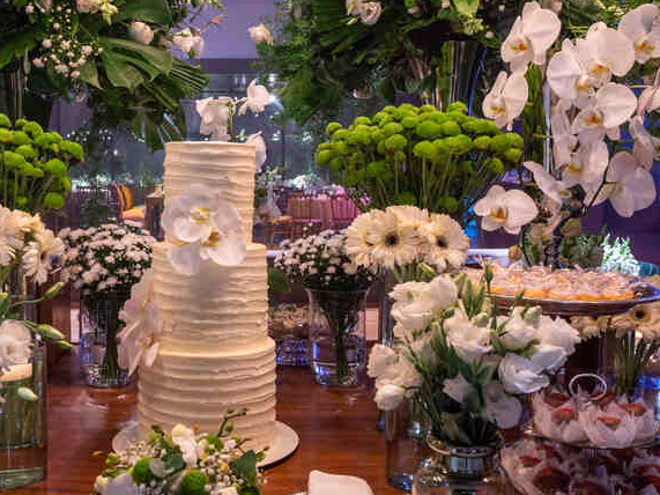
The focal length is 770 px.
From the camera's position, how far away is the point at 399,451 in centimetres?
127

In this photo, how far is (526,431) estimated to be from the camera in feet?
4.29

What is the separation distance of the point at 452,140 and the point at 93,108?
3.45 ft

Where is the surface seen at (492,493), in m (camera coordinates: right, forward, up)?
(0.20, 0.98, -0.30)

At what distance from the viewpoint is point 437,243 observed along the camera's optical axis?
1.34 meters

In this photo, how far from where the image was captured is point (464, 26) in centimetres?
170

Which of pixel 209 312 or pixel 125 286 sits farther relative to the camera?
pixel 125 286

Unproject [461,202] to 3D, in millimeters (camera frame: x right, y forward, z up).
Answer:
(240, 1471, 83)

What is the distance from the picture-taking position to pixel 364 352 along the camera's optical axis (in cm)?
186

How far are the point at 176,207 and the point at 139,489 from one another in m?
0.41

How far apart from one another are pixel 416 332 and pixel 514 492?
37 cm

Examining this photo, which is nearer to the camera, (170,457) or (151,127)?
(170,457)

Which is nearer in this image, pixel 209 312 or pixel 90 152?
pixel 209 312

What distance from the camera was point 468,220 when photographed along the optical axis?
156 cm

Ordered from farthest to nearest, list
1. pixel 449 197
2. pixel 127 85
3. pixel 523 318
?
pixel 127 85 > pixel 449 197 > pixel 523 318

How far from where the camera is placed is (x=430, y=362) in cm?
96

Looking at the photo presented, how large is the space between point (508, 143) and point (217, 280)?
0.55m

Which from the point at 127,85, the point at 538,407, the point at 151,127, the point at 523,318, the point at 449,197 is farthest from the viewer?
the point at 151,127

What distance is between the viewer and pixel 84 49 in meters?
1.67

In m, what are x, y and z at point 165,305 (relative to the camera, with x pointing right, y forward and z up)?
(-0.28, 1.32, -0.10)

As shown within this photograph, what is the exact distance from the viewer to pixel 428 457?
1.08 m

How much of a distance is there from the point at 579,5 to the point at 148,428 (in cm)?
133

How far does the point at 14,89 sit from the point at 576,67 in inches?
48.5
